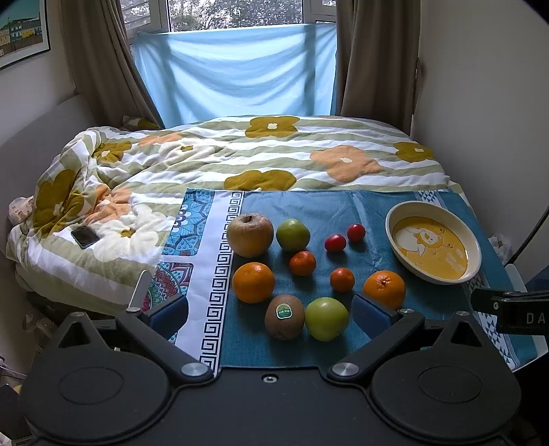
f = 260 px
**Question:** Tell me if the spot at pixel (407, 204) is farther away than the spot at pixel (371, 167). (yes/no)
**Answer:** no

**Question:** Give me the depth of the spot at pixel (80, 196).
**Answer:** Looking through the camera, the spot at pixel (80, 196) is about 80.0 centimetres away.

**Question:** Which one's nearer, the spot at pixel (288, 110) or the spot at pixel (176, 229)?
**Answer:** Comparing the spot at pixel (288, 110) with the spot at pixel (176, 229), the nearer to the camera is the spot at pixel (176, 229).

**Question:** Give the 3D distance separating the spot at pixel (371, 167) and the spot at pixel (119, 218).
**Answer:** Straight-line distance, the spot at pixel (371, 167) to the spot at pixel (119, 218): 99.8 centimetres.

**Question:** Of the two, the spot at pixel (100, 287) and the spot at pixel (119, 218), which one is farther back?
**Answer:** Of the spot at pixel (100, 287) and the spot at pixel (119, 218), the camera is farther from the spot at pixel (119, 218).

